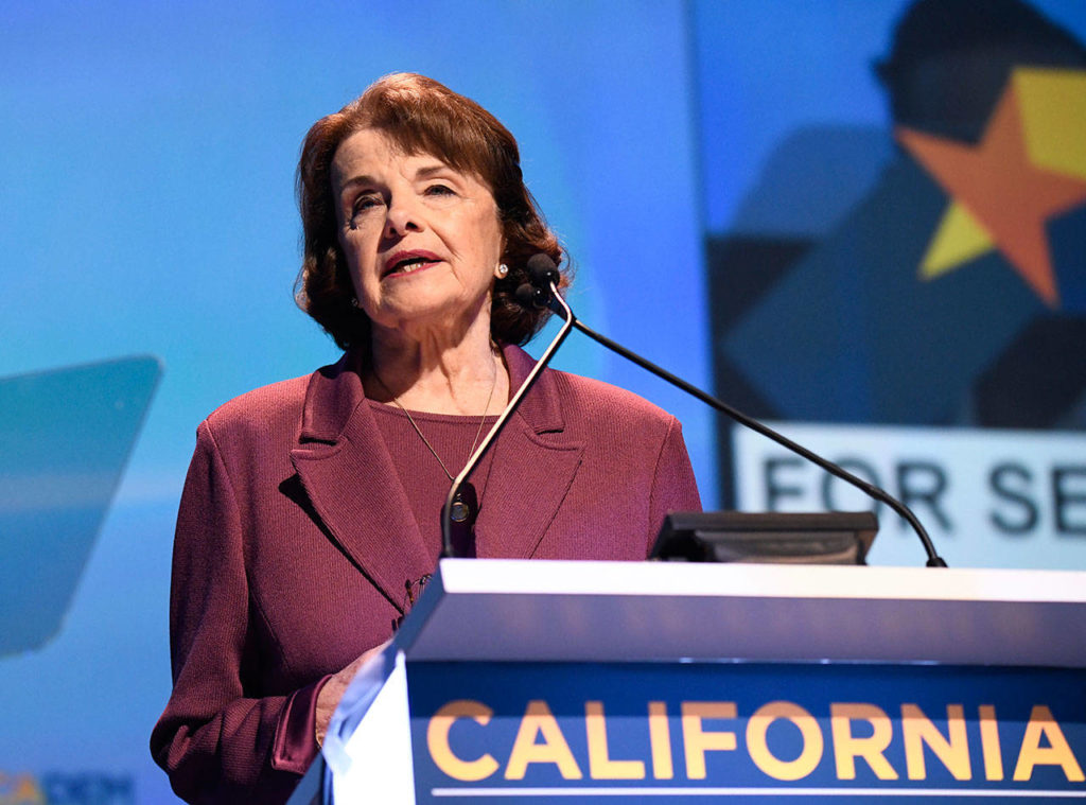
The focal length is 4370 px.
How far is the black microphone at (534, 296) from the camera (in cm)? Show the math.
Edge pixels: (552, 259), (449, 557)
Real size across the line of sight ≈ 26.0 cm
Size in the image = √((552 − 449)² + (557 − 259)²) = 315 px
Depth = focal length × real size / size in the image = 4370 × 26.0 / 315 = 360.7 cm
